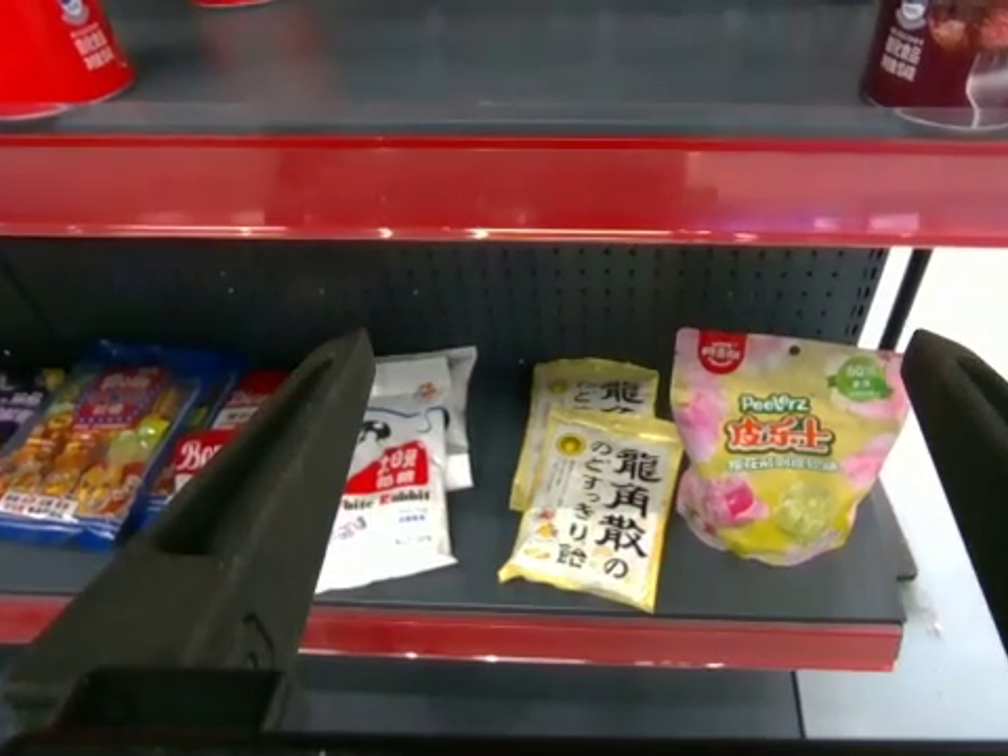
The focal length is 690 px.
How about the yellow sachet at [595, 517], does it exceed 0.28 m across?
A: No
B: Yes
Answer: A: No
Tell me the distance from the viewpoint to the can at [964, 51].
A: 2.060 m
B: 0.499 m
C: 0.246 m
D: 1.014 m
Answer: C: 0.246 m
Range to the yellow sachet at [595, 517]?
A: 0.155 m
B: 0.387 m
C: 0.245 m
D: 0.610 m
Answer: D: 0.610 m
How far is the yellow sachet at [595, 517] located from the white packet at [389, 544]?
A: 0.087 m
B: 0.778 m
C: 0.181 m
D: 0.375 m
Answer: C: 0.181 m
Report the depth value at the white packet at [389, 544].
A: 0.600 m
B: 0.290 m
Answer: A: 0.600 m
